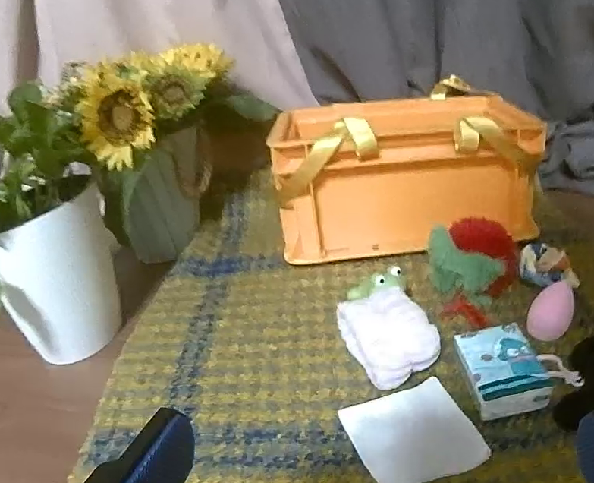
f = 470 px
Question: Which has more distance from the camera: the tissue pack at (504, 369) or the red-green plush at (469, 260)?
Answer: the red-green plush

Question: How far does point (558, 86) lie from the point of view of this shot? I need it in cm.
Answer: 60.7 cm

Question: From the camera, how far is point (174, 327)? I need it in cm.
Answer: 44.4 cm

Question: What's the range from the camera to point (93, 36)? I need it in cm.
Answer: 58.7 cm

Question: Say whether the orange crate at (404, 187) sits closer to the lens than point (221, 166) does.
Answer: yes

